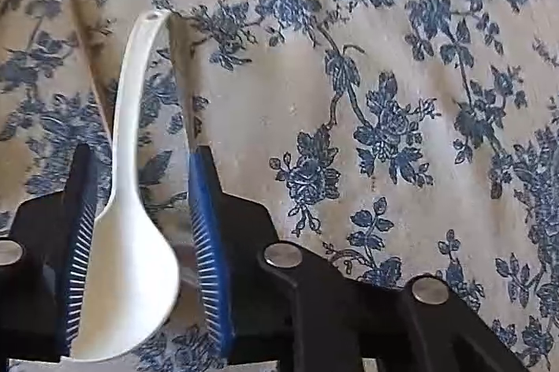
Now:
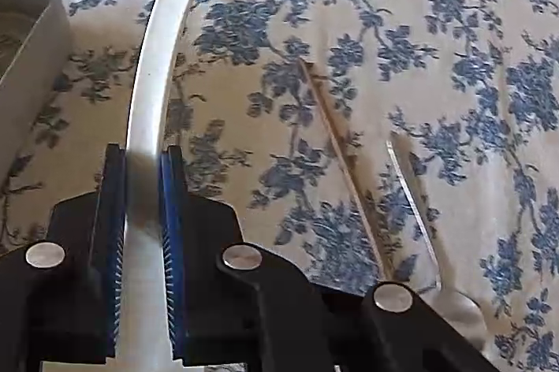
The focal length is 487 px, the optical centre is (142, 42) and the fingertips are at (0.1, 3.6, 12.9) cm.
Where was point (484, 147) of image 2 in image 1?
[280, 26]
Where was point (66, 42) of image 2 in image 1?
out of view
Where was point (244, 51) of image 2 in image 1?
out of view
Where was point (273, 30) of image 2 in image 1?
out of view
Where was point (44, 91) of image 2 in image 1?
out of view
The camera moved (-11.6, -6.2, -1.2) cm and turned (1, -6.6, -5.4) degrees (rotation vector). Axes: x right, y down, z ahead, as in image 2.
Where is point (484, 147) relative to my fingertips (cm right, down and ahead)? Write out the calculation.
In image 1: (280, 26)
Lens distortion: too large to triangulate
Depth by eye: about 24.6 cm
Right of the camera: about 21.6 cm
Down from the camera: about 6.6 cm
Offset = (right, down, depth) - fingertips = (21.6, 6.6, 24.6) - (0.1, 3.6, 12.9) = (21.5, 3.0, 11.7) cm
Between the fingers? no
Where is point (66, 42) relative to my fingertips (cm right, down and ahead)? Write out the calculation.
In image 1: out of view, so can't triangulate
Depth by eye: about 32.8 cm
Right of the camera = (x - centre x) * depth / focal length = (66 - 142) * 32.8 / 487 = -5.1 cm
Down from the camera = (y - centre y) * depth / focal length = (42 - 42) * 32.8 / 487 = 0.0 cm
Offset = (right, down, depth) - fingertips = (-5.1, 0.0, 32.8) - (0.1, 3.6, 12.9) = (-5.2, -3.6, 19.9) cm
Between the fingers? no
